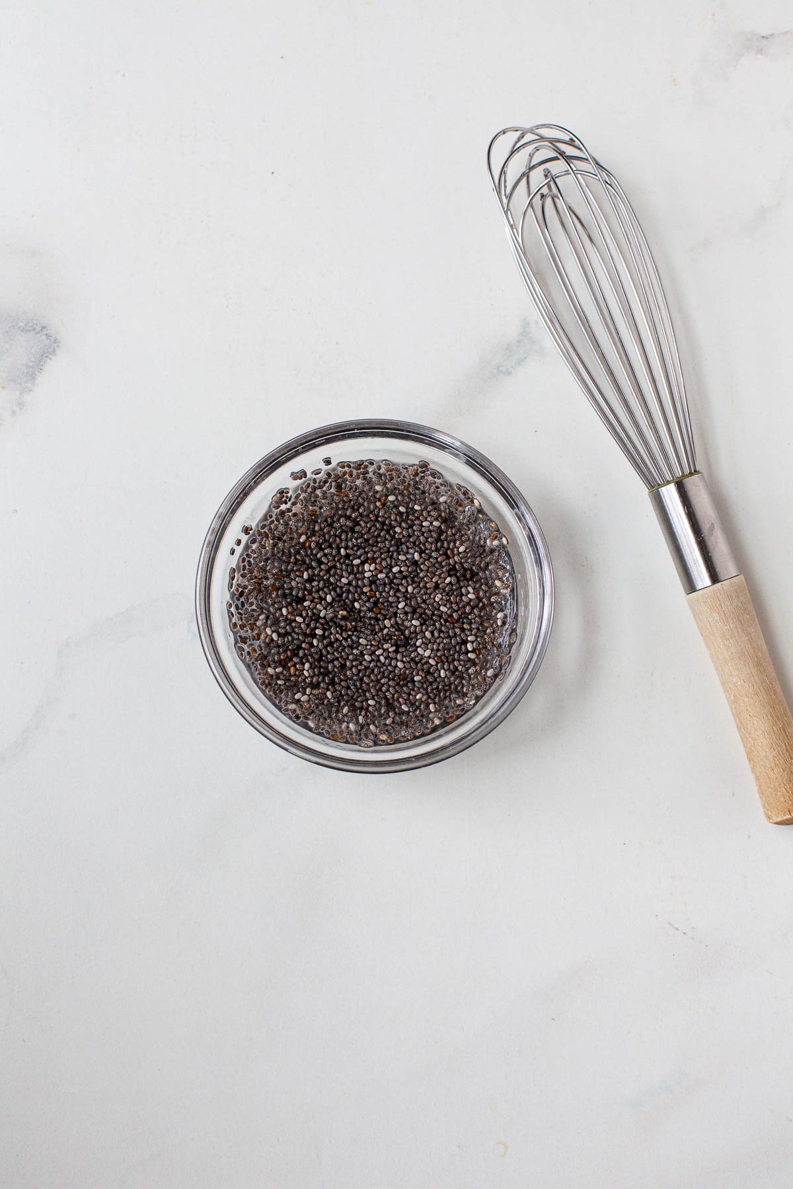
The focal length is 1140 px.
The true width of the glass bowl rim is 9.0 cm.
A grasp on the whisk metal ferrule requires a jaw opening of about 1.4 cm.
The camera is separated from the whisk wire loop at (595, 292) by 29.7 cm.
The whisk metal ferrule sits 28.0 cm from the camera.
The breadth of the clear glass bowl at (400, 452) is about 9.1 cm.
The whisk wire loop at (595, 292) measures 3.2 cm across.
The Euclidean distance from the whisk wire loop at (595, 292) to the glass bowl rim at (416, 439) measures 6.1 cm.
